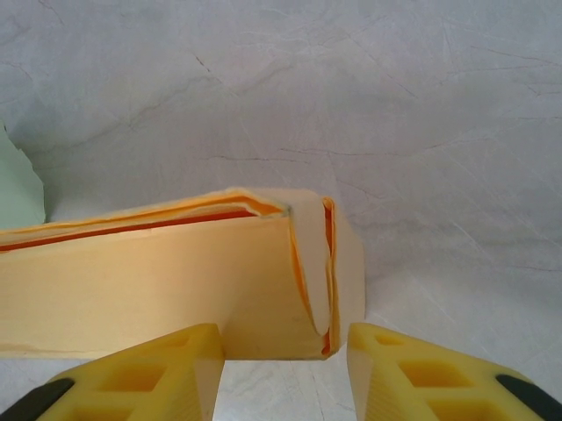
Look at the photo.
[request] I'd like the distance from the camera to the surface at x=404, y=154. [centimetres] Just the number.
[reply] 19
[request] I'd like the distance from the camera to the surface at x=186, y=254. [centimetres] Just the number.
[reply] 9
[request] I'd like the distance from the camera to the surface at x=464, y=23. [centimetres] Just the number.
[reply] 19
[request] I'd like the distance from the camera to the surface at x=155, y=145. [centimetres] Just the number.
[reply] 24
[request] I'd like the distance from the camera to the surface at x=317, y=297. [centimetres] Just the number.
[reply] 9
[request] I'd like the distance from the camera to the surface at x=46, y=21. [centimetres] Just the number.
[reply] 30
